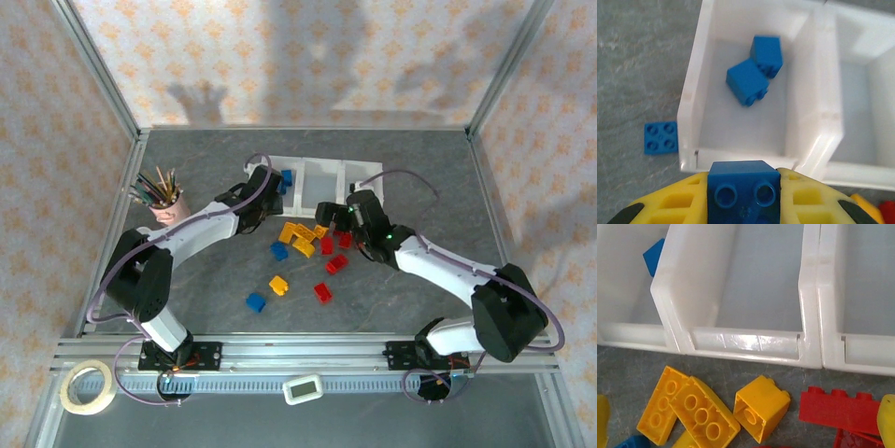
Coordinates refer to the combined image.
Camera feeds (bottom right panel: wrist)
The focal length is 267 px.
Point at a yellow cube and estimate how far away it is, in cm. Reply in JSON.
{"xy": [760, 406], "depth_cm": 19.5}
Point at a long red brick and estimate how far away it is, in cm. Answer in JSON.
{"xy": [840, 408], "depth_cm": 17.1}
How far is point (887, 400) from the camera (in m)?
0.088
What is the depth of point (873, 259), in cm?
22.8
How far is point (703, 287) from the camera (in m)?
0.247
